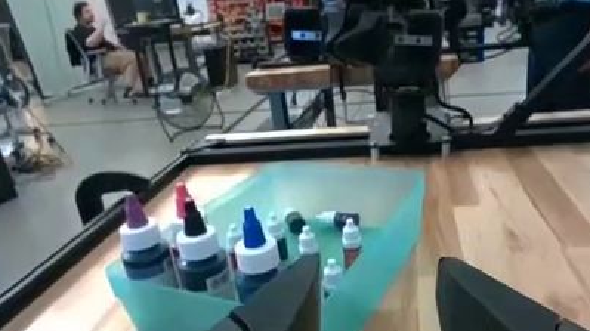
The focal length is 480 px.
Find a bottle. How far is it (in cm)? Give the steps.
Position in the image: (203, 259)
Edge pixels: (179, 259), (220, 246)
Size in the image = √((220 - 179)² + (259 - 246)²) = 43 px
Real size ≈ 2.9 cm
Depth = focal length × real size / size in the image = 480 × 2.9 / 43 = 32.4 cm
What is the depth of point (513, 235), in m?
0.48
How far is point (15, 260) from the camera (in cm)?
252.8
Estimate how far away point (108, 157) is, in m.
3.77
